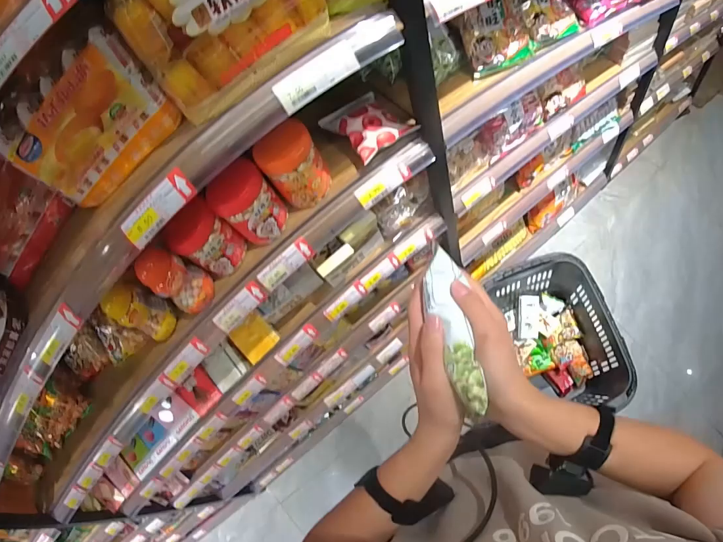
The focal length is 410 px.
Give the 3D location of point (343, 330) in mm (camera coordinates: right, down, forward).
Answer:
(-47, 148, 1019)

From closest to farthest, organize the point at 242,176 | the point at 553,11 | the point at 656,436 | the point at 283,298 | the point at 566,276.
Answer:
the point at 656,436 < the point at 242,176 < the point at 553,11 < the point at 283,298 < the point at 566,276

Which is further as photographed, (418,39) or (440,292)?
(418,39)

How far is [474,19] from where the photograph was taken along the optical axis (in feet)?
1.83

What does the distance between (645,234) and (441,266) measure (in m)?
1.64

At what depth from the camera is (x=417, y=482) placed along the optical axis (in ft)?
1.25

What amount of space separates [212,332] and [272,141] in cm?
46.3

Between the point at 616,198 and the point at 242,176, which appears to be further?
the point at 616,198

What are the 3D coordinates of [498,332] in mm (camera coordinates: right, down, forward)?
(125, 57, 355)

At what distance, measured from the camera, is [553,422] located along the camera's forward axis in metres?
0.33

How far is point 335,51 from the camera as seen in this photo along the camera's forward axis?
0.40 metres

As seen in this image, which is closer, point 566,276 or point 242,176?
point 242,176

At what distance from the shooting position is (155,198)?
1.317 feet

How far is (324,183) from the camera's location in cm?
60.9

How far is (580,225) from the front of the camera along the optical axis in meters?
1.57

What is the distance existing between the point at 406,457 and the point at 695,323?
1.63 m

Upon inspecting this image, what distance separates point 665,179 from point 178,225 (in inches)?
81.14

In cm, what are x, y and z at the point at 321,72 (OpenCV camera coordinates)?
(-5.4, -21.5, 40.8)

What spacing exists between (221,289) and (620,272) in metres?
1.57

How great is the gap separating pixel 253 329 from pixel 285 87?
53.1cm

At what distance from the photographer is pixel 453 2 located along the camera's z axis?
411 millimetres

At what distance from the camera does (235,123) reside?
1.326ft

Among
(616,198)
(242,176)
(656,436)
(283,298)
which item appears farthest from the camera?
(616,198)
